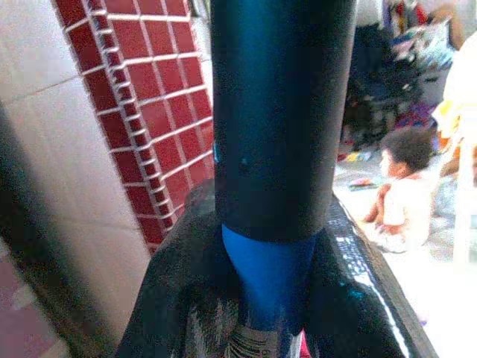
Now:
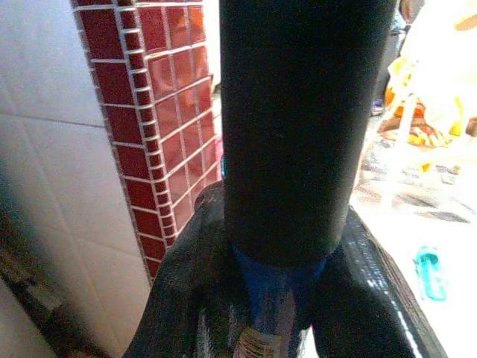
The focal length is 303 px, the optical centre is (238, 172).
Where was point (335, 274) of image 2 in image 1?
on the gripper
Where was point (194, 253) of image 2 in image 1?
on the gripper
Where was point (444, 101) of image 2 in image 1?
out of view
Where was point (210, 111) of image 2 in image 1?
hidden
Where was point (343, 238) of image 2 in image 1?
on the gripper
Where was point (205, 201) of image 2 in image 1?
on the gripper
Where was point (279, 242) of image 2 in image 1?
on the gripper
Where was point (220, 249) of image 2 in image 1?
on the gripper
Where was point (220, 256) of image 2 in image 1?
on the gripper
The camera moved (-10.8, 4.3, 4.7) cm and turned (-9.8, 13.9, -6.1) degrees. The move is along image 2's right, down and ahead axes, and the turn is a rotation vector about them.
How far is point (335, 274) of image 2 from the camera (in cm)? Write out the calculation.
Match in image 1: it moves with the camera, so can't triangulate
Depth ≈ 6.0 cm
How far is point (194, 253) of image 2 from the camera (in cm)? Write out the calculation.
Match in image 1: it moves with the camera, so can't triangulate
Depth ≈ 6.2 cm
